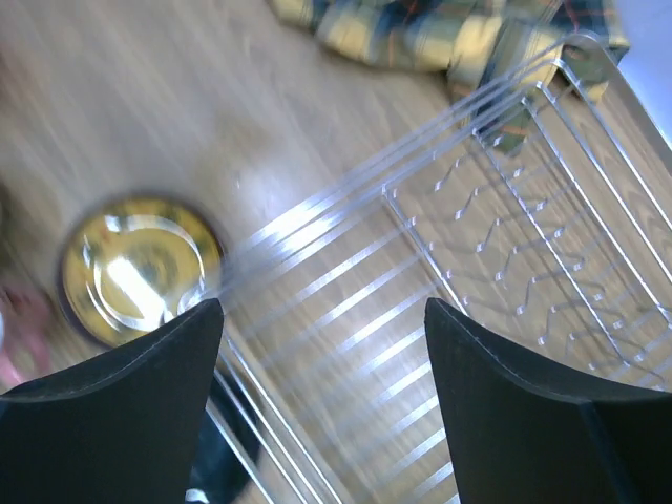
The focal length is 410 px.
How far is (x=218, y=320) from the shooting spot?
0.146m

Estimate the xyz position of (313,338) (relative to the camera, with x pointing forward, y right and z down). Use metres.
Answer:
(0.399, -0.025, 0.081)

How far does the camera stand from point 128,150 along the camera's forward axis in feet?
1.283

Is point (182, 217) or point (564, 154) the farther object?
point (564, 154)

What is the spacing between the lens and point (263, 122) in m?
0.405

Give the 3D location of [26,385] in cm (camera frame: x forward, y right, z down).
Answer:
(7.5, -5.8, 2.4)

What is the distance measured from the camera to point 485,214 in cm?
42.2

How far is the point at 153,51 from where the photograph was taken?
1.308 ft

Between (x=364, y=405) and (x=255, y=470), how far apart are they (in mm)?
118

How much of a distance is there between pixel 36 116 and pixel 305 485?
1.422 feet

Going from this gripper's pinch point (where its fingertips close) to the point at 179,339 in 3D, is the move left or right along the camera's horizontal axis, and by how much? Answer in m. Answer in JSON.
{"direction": "left", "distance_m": 0.036}

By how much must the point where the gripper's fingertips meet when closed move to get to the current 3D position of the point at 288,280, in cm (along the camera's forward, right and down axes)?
(25.0, -4.3, 0.6)

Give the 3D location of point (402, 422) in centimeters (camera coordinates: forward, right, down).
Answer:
(40.3, 6.3, 16.5)

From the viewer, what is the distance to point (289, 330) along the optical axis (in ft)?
1.302

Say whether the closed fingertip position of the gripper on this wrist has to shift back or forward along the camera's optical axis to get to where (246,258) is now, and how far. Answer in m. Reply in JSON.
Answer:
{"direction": "forward", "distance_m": 0.247}

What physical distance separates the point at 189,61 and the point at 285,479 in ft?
1.360

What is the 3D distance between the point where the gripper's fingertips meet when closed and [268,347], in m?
0.262

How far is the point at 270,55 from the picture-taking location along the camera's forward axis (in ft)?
1.343

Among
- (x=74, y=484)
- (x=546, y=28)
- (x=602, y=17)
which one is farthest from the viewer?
(x=602, y=17)

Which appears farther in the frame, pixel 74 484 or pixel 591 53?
pixel 591 53

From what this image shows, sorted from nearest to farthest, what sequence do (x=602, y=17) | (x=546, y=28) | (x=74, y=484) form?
1. (x=74, y=484)
2. (x=546, y=28)
3. (x=602, y=17)

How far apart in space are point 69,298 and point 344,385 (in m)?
0.265

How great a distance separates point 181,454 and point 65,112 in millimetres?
400

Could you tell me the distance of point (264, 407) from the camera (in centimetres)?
39.0

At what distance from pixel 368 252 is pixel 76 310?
275mm

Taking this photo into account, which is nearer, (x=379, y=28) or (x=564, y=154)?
(x=379, y=28)

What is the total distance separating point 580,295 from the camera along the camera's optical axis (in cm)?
42.7
